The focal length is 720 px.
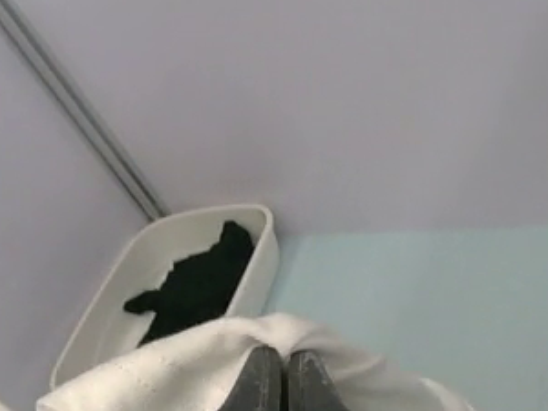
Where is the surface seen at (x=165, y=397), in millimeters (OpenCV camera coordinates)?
(-23, 41, 151)

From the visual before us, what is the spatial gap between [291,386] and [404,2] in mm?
685

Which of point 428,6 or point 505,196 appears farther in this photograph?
point 505,196

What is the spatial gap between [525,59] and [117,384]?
0.67 m

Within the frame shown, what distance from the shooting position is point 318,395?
0.356ft

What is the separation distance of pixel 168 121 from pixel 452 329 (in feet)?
1.60

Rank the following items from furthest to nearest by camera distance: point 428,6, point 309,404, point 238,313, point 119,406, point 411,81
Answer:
point 238,313
point 411,81
point 428,6
point 119,406
point 309,404

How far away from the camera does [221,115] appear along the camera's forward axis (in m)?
0.98

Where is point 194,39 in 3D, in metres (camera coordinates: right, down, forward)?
(-0.096, -0.200, 0.897)

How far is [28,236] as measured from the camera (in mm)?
999

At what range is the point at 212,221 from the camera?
1.12 meters

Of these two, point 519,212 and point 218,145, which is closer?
point 519,212

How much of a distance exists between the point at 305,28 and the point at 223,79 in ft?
0.49

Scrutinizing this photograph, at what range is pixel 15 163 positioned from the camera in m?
0.99

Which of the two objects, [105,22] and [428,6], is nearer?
[428,6]

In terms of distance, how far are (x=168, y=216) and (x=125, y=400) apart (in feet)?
3.40

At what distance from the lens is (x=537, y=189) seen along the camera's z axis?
0.84 metres

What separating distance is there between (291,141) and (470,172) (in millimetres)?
236

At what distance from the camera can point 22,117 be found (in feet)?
3.30

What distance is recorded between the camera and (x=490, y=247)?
2.903ft

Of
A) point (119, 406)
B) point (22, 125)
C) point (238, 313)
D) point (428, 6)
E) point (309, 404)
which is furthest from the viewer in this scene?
point (22, 125)

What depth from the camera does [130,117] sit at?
3.456ft

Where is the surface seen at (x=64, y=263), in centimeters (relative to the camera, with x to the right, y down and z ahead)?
(-30.5, 8.7, 104.7)
